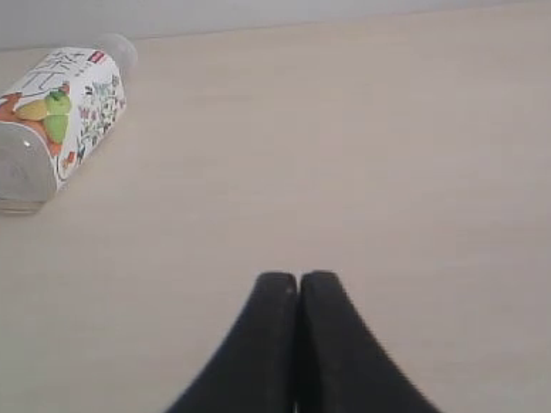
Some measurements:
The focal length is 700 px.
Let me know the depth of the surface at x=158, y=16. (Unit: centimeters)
65.1 cm

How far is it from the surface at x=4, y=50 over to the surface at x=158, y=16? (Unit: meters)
0.151 m

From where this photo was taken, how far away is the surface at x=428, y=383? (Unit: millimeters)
327 mm

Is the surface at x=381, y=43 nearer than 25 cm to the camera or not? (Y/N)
N

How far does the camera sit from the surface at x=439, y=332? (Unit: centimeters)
35.0 cm

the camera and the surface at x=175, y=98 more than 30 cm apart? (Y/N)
Y

